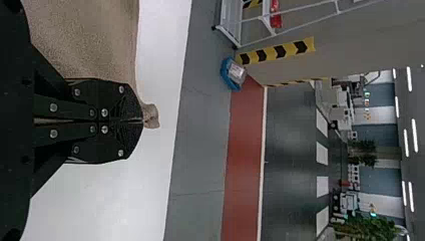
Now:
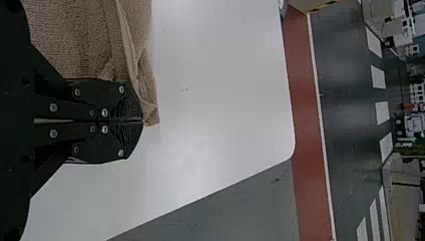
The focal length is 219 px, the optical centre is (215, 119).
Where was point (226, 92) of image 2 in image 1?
[68, 187]
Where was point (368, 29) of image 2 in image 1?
[318, 110]
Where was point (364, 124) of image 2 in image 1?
[303, 194]
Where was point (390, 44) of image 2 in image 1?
[335, 126]
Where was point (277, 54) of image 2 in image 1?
[163, 145]
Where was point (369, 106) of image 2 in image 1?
[310, 178]
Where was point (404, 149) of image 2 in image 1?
[337, 224]
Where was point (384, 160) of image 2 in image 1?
[319, 233]
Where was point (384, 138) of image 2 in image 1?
[321, 211]
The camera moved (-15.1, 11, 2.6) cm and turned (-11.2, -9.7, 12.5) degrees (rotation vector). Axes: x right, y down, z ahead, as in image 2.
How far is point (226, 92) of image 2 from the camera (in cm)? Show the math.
Match in image 1: (68, 187)
Lens distortion: small
With the camera's turn undone = (68, 187) rotated by (11.2, 9.7, -12.5) degrees = (133, 161)
Disparity in x = 133 − 226 = -93 px
Pixels from centre = 133 − 215 = -82 px
Depth = (focal length × move right − pixels from centre × move ahead) / disparity = (219 × (-15.1) − (-82) × 2.6) / (-93) = (-3306.9 − (-213.2)) / (-93) = -3093.7 / (-93) = 33.3 cm
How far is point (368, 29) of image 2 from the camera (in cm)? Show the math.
Match in image 1: (318, 110)
Lens distortion: small
With the camera's turn undone = (318, 110) rotated by (11.2, 9.7, -12.5) degrees = (363, 33)
Disparity in x = 363 − 368 = -5 px, too small to triangulate
Estimated depth ≈ 547.0 cm
